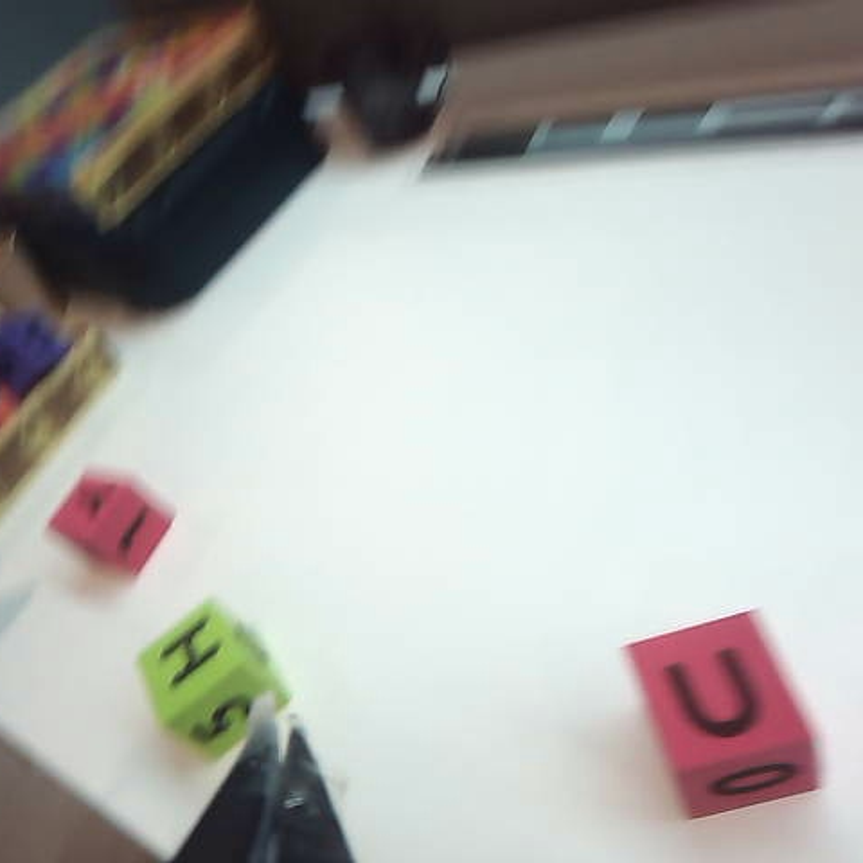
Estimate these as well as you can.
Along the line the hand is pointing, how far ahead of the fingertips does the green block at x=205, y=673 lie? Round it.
approximately 22 centimeters

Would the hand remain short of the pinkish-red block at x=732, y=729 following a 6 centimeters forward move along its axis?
yes

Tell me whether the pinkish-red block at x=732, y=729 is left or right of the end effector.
right

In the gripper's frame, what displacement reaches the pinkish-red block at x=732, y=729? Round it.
14 centimeters to the right, 15 centimeters down, 13 centimeters forward

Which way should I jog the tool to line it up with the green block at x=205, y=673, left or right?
left

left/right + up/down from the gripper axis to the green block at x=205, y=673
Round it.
7 centimeters to the left, 23 centimeters down

